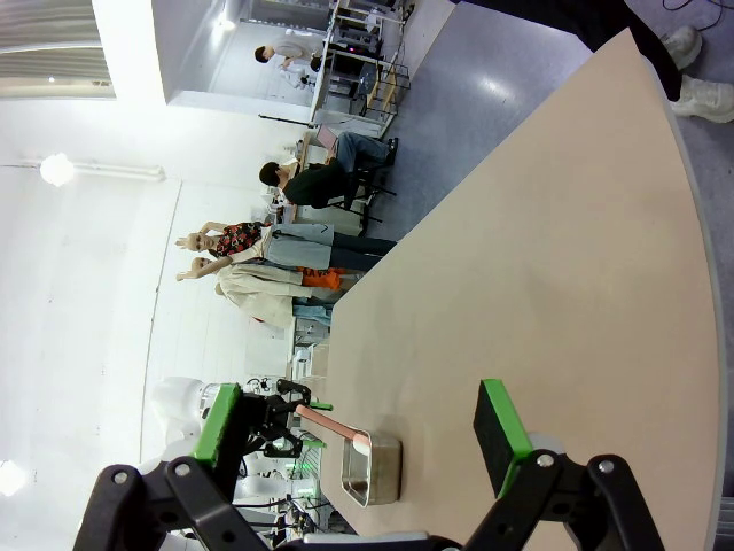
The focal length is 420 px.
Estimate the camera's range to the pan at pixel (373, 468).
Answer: Roughly 59.5 centimeters.
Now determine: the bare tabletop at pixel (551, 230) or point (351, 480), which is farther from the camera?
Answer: I think point (351, 480).
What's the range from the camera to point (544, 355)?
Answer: It's about 35.6 centimeters away.
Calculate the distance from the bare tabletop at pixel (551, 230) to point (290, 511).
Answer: Somewhere around 239.3 centimeters.
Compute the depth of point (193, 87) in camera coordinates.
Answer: I'd estimate 431.9 centimeters.
